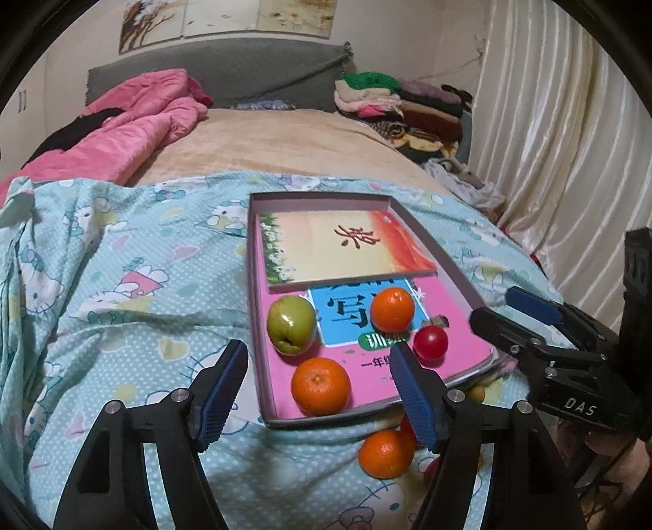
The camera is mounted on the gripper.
If a scanner moves across this frame right to left, which of the pink workbook or the yellow-and-orange book gets scanned earlier?
=> the pink workbook
If the robot shifts sideways to the camera's right, does it go away from or toward the pink workbook?
=> toward
If the two objects were slid sideways until they lined up along the camera's line of sight, which would block the other from view, the yellow-and-orange book or the green apple?
=> the green apple
Which side of the green apple, left or right from the camera's view, is farther from the red tomato near (430, 343) for a hand to reach in?
=> left
